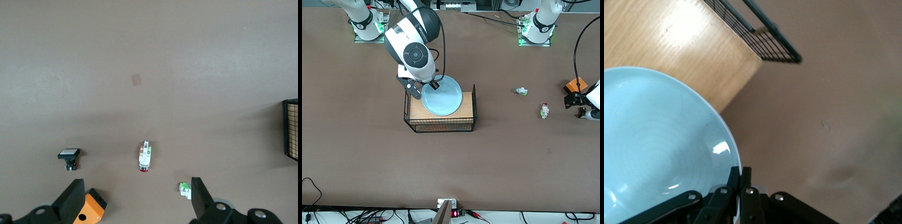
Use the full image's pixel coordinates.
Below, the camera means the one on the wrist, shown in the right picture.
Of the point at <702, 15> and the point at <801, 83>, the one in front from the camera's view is the point at <702, 15>.
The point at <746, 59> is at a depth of 19.7 centimetres.
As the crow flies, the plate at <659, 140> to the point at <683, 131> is 2.9 centimetres.
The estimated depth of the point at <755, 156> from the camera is 42.6 centimetres.
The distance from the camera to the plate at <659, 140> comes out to 17.2 centimetres.
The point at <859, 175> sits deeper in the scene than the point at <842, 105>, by 9.0 centimetres.
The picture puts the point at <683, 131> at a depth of 16.5 centimetres.
